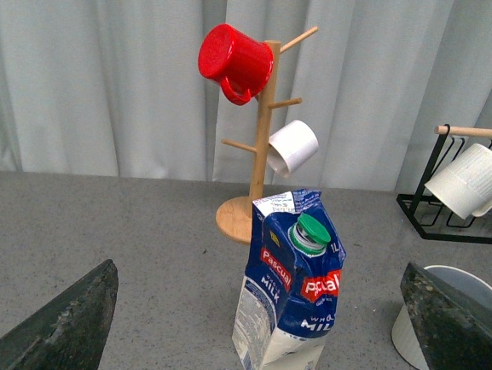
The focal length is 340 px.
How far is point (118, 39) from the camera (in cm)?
57.2
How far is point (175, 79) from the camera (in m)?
0.59
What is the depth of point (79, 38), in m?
0.56
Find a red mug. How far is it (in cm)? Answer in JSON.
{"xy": [234, 60], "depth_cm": 38.9}
